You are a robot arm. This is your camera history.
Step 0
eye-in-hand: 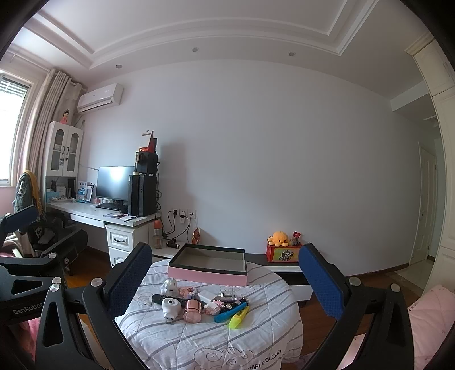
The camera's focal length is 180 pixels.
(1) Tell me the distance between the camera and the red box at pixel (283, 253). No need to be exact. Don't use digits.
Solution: One hundred forty-two centimetres.
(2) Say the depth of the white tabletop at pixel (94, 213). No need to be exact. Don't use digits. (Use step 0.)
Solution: One hundred twenty-seven centimetres.
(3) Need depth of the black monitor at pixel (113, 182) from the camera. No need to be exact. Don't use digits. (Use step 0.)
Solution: One hundred fifty-eight centimetres.
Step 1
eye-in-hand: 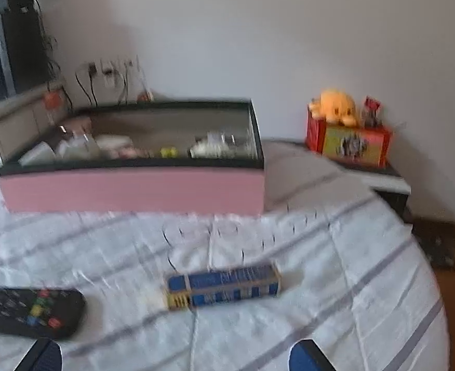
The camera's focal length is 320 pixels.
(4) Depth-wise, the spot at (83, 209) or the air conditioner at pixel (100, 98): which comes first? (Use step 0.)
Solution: The spot at (83, 209).
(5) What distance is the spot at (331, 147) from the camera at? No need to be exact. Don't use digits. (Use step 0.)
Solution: One hundred fifty-seven centimetres.
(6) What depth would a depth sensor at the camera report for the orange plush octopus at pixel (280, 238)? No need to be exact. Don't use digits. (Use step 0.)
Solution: One hundred forty-four centimetres.
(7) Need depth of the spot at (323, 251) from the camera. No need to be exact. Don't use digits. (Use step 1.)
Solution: Twenty-five centimetres.
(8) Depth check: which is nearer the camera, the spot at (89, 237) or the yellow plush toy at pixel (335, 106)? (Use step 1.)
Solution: The spot at (89, 237).
